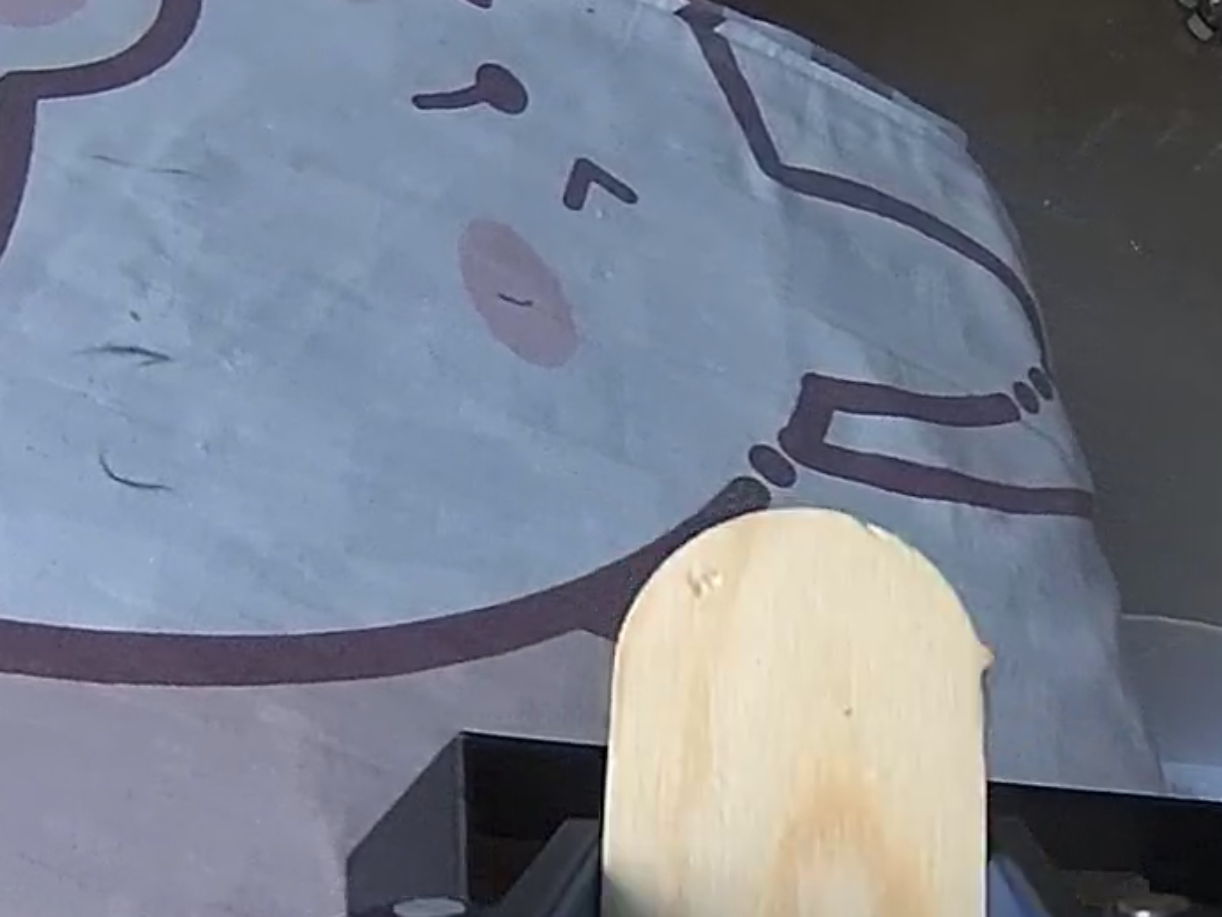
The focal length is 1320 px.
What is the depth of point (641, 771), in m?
0.141
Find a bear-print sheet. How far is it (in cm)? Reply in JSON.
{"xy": [92, 318], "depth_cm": 26.7}
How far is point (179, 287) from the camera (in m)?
0.283
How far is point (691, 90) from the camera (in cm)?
42.0
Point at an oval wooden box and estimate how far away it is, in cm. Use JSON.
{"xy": [799, 848], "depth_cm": 13.8}
